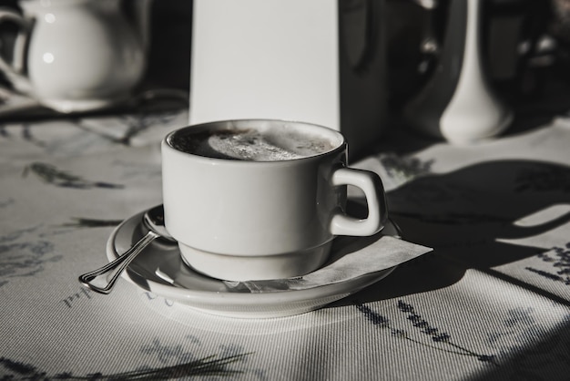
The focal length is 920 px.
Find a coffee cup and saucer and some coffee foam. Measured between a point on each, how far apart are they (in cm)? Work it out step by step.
Coffee cup and saucer: pixel (259, 221), depth ≈ 44.0 cm
Coffee foam: pixel (253, 145), depth ≈ 48.3 cm
Difference in the image plane ≈ 3.9 cm
Depth difference = 48.3 - 44.0 = 4.3 cm
Distance = √(difference in the image plane² + depth difference²) = √(3.9² + 4.3²) = 5.8 cm
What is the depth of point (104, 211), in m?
0.59
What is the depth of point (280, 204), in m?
0.44
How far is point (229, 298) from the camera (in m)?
0.41
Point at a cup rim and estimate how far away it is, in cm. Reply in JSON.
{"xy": [237, 122], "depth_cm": 51.0}
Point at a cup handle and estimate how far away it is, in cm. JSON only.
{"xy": [371, 200], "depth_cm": 44.6}
